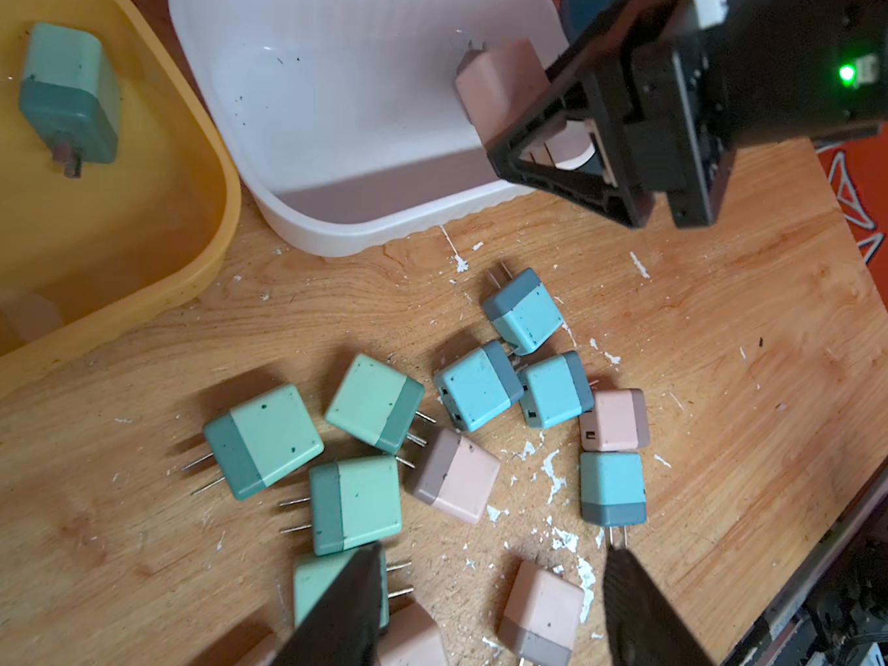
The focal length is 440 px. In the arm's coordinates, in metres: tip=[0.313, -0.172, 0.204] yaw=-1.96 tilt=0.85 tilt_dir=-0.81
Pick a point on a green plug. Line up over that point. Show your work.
Green plug: at (70, 90)
Spot straight below the gripper: (361, 502)
Offset right in the image ≈ -0.149 m
Offset up in the image ≈ 0.177 m
Image right, in the arm's axes = (cos(yaw), sin(yaw)) = (cos(-1.96), sin(-1.96)) = (-0.379, -0.925)
Image up, in the arm's axes = (-sin(yaw), cos(yaw)) = (0.925, -0.379)
Move = offset right * image right + offset up * image up = -0.149 * (-0.379, -0.925) + 0.177 * (0.925, -0.379) = (0.220, 0.071) m
Target = tip + move = (0.313, -0.172) + (0.220, 0.071) = (0.533, -0.101) m
Length of the move = sqrt(0.220^2 + 0.071^2) = 0.231 m
Lined up to begin with (within 0.02 m)? 0.231 >= 0.02, so no
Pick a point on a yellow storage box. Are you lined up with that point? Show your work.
Yellow storage box: at (179, 226)
Spot straight below the gripper: (361, 502)
Offset right in the image ≈ -0.107 m
Offset up in the image ≈ 0.140 m
Image right, in the arm's axes = (cos(yaw), sin(yaw)) = (cos(-1.96), sin(-1.96)) = (-0.379, -0.925)
Image up, in the arm's axes = (-sin(yaw), cos(yaw)) = (0.925, -0.379)
Move = offset right * image right + offset up * image up = -0.107 * (-0.379, -0.925) + 0.140 * (0.925, -0.379) = (0.170, 0.046) m
Target = tip + move = (0.313, -0.172) + (0.170, 0.046) = (0.483, -0.126) m
Length of the move = sqrt(0.170^2 + 0.046^2) = 0.176 m
Lined up (within 0.02 m)? 0.176 >= 0.02, so no
